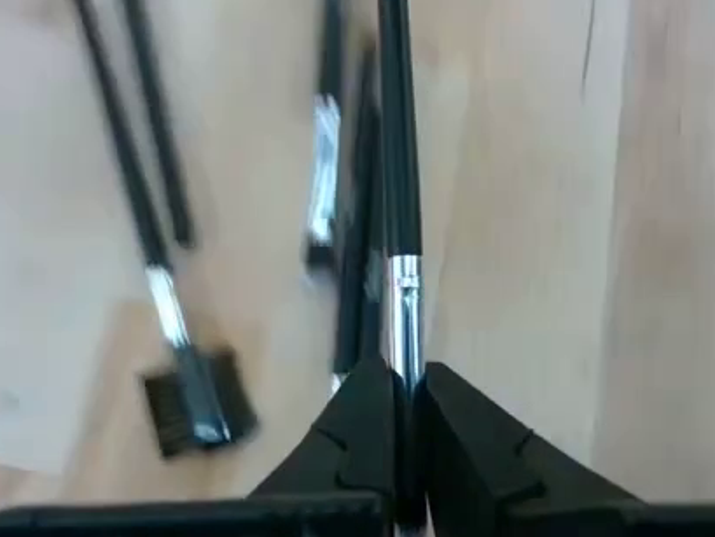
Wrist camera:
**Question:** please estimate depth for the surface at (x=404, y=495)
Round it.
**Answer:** 4 in

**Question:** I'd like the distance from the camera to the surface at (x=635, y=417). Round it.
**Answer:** 6 in

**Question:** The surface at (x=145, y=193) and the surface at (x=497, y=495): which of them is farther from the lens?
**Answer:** the surface at (x=145, y=193)

